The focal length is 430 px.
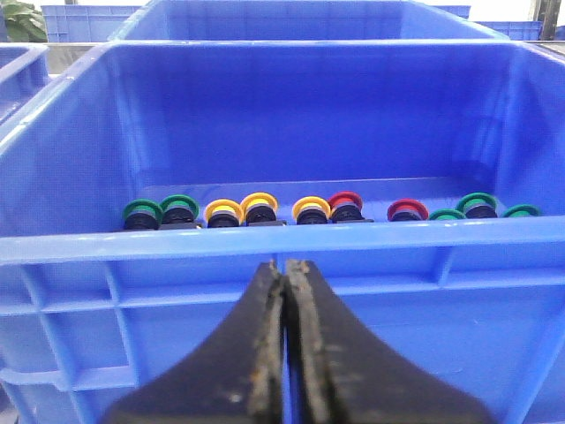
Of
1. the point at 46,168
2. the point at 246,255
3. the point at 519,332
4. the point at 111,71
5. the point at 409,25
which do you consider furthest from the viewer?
the point at 409,25

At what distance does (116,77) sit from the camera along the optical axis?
40.8 centimetres

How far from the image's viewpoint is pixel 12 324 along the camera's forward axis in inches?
6.93

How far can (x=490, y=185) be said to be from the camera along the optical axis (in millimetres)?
493

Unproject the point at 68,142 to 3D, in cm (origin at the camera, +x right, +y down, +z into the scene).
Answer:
(-14.8, -3.6, 30.3)

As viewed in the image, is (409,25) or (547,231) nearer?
(547,231)

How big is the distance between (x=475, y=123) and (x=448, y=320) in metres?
0.344

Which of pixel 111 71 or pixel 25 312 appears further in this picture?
pixel 111 71

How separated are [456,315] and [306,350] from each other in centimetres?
14.4

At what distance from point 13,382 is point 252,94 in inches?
12.74

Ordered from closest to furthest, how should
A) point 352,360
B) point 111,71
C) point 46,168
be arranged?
point 352,360
point 46,168
point 111,71

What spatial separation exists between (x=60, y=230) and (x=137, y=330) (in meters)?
0.133

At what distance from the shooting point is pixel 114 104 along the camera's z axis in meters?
0.409

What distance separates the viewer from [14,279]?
0.163 meters

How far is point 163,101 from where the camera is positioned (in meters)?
0.438

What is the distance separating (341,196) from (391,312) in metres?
0.246

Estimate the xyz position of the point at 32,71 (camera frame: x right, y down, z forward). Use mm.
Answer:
(-211, -104, 370)

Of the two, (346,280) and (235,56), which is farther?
(235,56)

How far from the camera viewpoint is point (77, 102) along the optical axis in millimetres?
322

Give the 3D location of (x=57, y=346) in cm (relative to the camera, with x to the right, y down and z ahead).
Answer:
(-9.2, 6.3, 18.0)

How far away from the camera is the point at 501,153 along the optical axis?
1.549ft

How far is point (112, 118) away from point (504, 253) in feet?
1.136

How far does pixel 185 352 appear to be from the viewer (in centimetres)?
19.5
